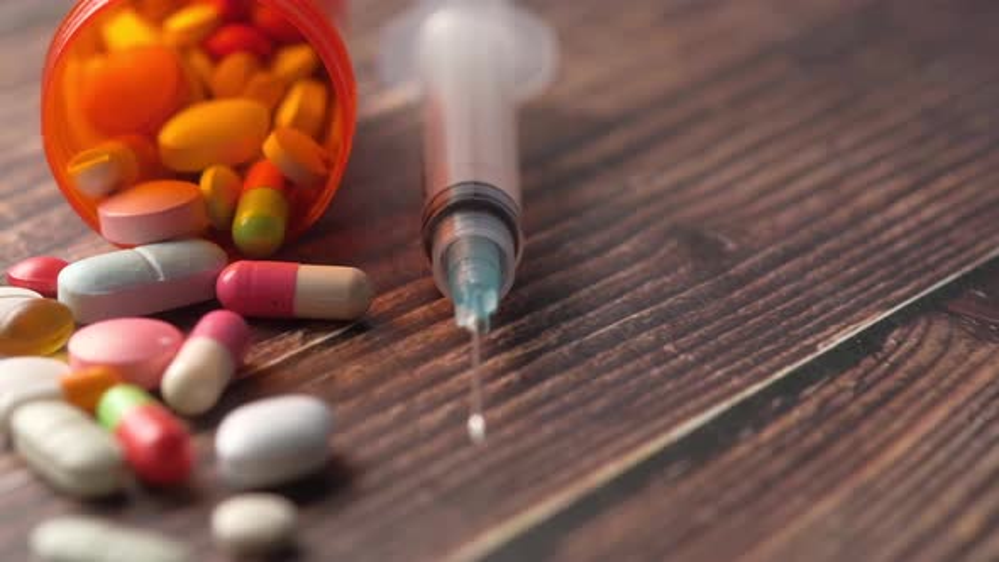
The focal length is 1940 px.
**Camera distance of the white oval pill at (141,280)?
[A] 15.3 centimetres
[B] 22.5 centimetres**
B

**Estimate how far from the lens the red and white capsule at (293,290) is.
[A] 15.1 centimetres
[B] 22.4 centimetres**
B

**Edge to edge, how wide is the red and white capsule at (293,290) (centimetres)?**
0.6 centimetres.

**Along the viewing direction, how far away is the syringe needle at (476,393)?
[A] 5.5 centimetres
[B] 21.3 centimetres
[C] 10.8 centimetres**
B

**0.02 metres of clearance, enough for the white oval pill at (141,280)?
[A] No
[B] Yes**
B

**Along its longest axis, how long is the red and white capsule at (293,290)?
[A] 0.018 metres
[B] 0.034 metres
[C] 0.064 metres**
A

